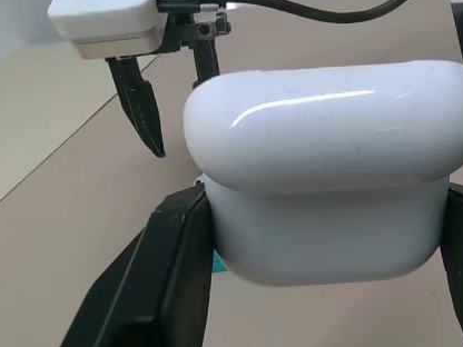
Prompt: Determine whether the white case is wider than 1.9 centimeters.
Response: yes

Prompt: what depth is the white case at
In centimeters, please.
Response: around 7.1 centimeters

